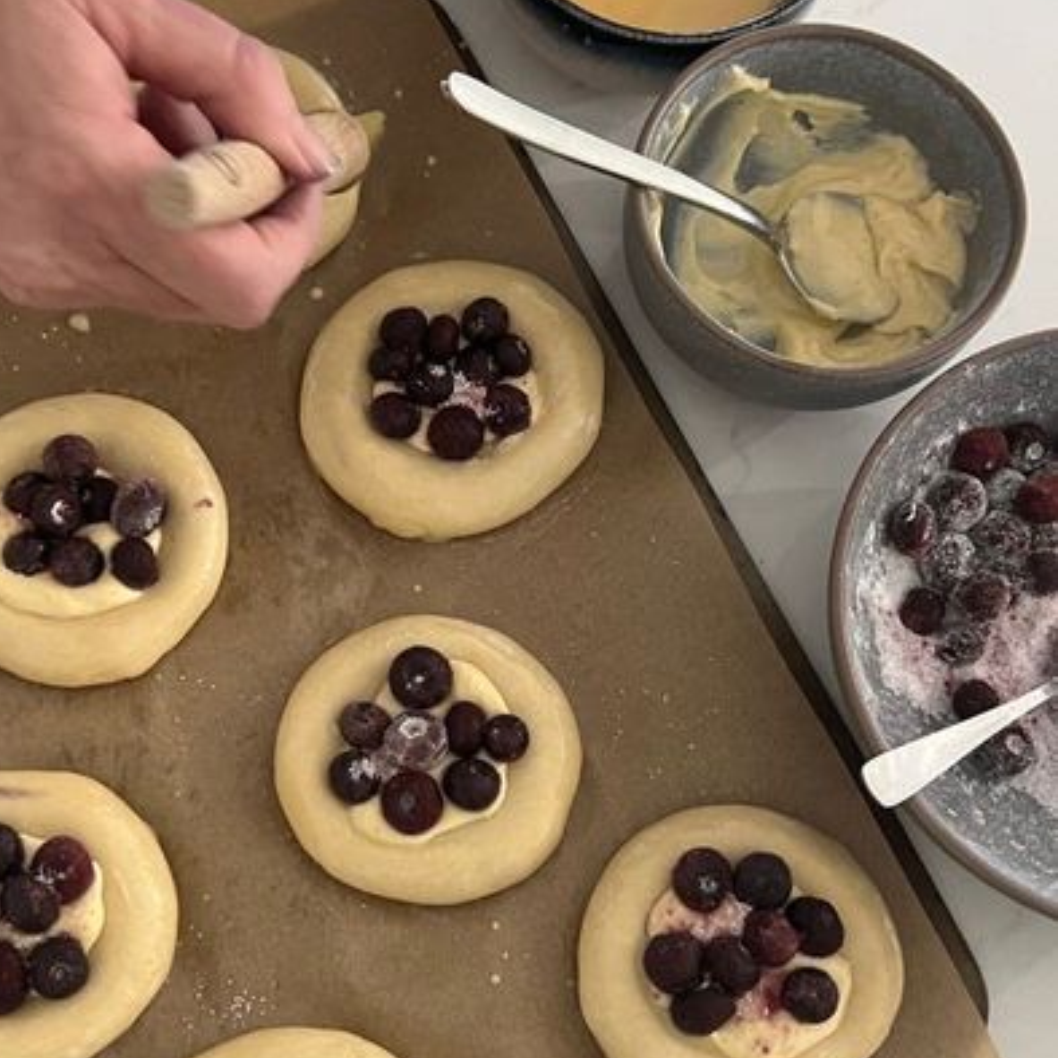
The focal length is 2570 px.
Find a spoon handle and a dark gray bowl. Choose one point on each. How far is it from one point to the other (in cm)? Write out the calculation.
Spoon handle: at (592, 149), depth ~ 81.1 cm
Dark gray bowl: at (895, 111), depth ~ 85.2 cm
Offset across the image ~ 10.5 cm
Depth offset = 85.2 - 81.1 = 4.1 cm
Distance = sqrt(offset across the image**2 + depth offset**2) = sqrt(10.5**2 + 4.1**2) = 11.3 cm
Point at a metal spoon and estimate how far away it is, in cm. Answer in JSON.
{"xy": [683, 186], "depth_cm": 82.3}
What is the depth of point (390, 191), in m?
0.895
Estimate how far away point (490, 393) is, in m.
0.861
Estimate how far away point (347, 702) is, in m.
0.832
